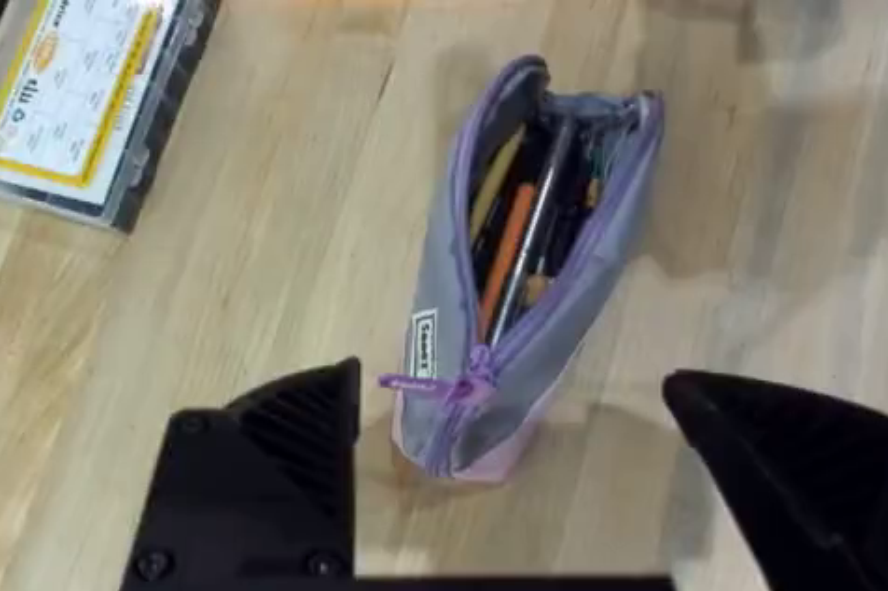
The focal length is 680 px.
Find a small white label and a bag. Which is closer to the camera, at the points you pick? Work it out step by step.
Small white label: pixel (426, 317), depth ~ 35.6 cm
Bag: pixel (474, 388), depth ~ 30.9 cm
Comparison: 30.9 < 35.6
Answer: bag
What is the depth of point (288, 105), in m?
0.464
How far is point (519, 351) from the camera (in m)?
0.306
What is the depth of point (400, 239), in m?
0.427
